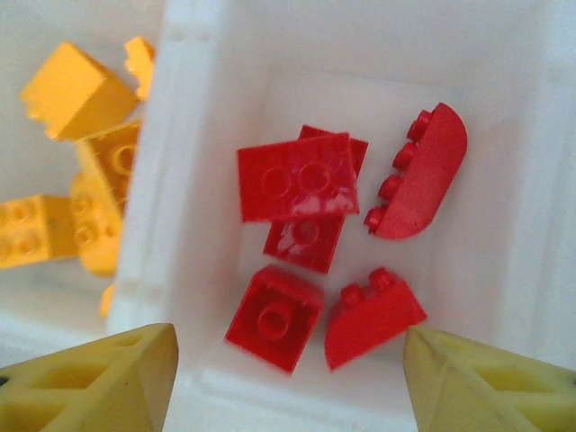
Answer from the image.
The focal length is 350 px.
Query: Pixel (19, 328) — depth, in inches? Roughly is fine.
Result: Approximately 6 inches.
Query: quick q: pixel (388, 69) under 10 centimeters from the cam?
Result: No.
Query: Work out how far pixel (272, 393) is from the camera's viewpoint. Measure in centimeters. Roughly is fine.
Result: Approximately 14 centimeters.
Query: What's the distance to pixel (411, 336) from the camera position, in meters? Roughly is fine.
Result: Approximately 0.09 meters.
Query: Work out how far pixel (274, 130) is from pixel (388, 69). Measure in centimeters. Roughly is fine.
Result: Approximately 6 centimeters.
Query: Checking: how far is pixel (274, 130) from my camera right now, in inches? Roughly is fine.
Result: Approximately 7 inches.
